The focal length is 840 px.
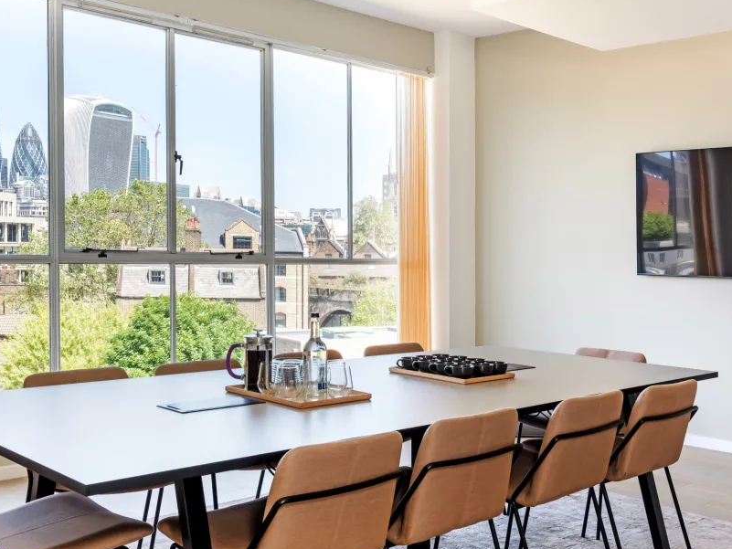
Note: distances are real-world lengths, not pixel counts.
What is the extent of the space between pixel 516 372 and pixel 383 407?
1.15 metres

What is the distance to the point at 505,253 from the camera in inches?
283

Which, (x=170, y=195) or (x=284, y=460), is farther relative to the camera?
(x=170, y=195)

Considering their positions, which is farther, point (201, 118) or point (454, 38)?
point (454, 38)

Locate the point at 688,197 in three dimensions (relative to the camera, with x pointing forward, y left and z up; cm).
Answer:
(597, -231, 55)

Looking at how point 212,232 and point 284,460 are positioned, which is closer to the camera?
point 284,460

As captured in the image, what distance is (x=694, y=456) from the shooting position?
5.69m

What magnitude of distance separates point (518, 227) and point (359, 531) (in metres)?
5.05

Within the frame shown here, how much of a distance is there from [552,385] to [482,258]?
3991 millimetres

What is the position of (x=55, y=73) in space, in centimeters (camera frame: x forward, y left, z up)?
(511, 190, 123)

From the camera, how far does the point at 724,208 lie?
5.78m

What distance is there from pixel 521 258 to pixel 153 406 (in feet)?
15.4

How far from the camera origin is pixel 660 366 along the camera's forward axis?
4027mm

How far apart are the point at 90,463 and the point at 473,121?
5.84m

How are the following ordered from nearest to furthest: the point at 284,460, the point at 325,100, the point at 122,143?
the point at 284,460
the point at 122,143
the point at 325,100

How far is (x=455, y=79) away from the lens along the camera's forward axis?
7.20 metres

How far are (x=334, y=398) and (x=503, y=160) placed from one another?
4648 millimetres

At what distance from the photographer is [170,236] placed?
5663mm

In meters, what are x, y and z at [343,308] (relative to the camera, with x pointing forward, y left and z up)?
(6.78, 0.19, -0.27)

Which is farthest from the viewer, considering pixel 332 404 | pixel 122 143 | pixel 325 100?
pixel 325 100

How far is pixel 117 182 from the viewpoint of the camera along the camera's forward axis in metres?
5.44

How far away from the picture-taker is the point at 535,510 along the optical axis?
4.44m

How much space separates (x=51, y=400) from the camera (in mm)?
2999
